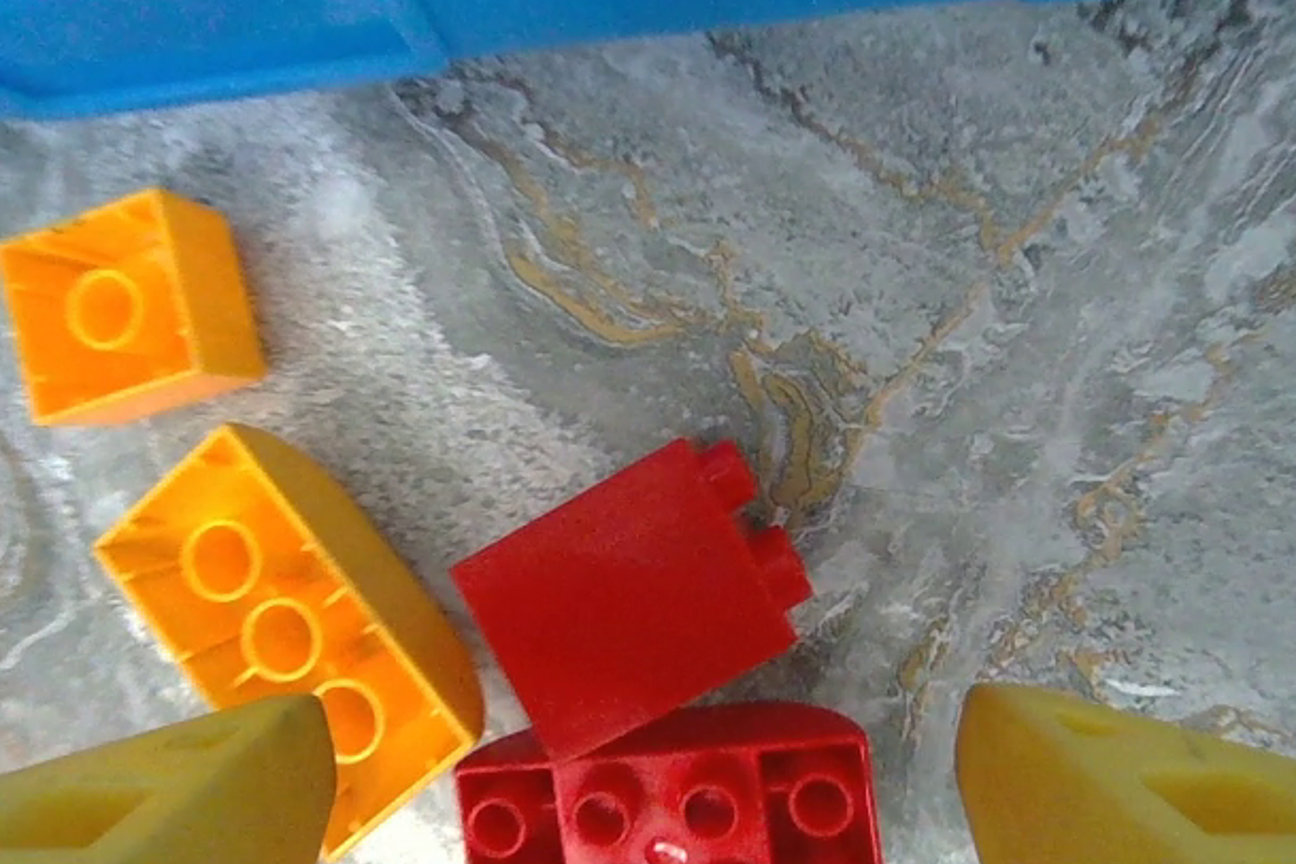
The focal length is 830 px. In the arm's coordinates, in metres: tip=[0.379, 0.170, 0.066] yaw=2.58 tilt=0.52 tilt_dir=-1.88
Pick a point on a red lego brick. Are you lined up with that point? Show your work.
Red lego brick: pixel (630, 601)
Spot straight below the gripper: (665, 686)
Error right in the image ≈ -0.004 m
Error up in the image ≈ 0.012 m
Image right, in the arm's axes = (cos(yaw), sin(yaw)) = (cos(2.58), sin(2.58)) = (-0.846, 0.533)
Image up, in the arm's axes = (-sin(yaw), cos(yaw)) = (-0.533, -0.846)
Move = error right × image right + error up × image up = -0.004 × (-0.846, 0.533) + 0.012 × (-0.533, -0.846) = (-0.003, -0.012) m
New position = tip + move = (0.379, 0.170) + (-0.003, -0.012) = (0.376, 0.158) m
Length of the move = √((-0.003)² + (-0.012)²) = 0.012 m
Lined up (within 0.02 m)? 0.012 < 0.02, so yes
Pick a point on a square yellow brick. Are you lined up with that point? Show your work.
Square yellow brick: pixel (126, 296)
Spot straight below the gripper: (665, 686)
Error right in the image ≈ -0.091 m
Error up in the image ≈ 0.060 m
Image right, in the arm's axes = (cos(yaw), sin(yaw)) = (cos(2.58), sin(2.58)) = (-0.846, 0.533)
Image up, in the arm's axes = (-sin(yaw), cos(yaw)) = (-0.533, -0.846)
Move = error right × image right + error up × image up = -0.091 × (-0.846, 0.533) + 0.060 × (-0.533, -0.846) = (0.045, -0.099) m
New position = tip + move = (0.379, 0.170) + (0.045, -0.099) = (0.424, 0.071) m
Length of the move = √(0.045² + (-0.099)²) = 0.109 m
Lined up (within 0.02 m)? 0.109 ≥ 0.02, so no
